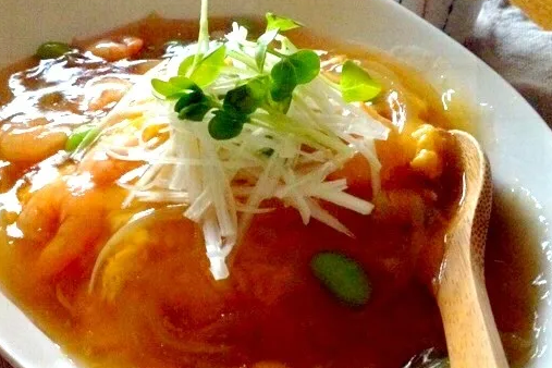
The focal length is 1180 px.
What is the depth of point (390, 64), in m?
0.43
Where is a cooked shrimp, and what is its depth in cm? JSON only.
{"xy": [61, 223], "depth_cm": 36.8}
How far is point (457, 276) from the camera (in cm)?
34.3
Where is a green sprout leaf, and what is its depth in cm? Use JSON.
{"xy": [204, 66], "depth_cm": 36.4}
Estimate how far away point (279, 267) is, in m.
0.35
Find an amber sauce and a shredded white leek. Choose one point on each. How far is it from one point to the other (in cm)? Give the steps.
Amber sauce: at (262, 294), depth ≈ 35.2 cm
Shredded white leek: at (246, 156), depth ≈ 36.1 cm
Offset across the image ≈ 4.2 cm
Depth offset = 36.1 − 35.2 = 0.9 cm
Total distance = √(offset across the image² + depth offset²) = √(4.2² + 0.9²) = 4.3 cm
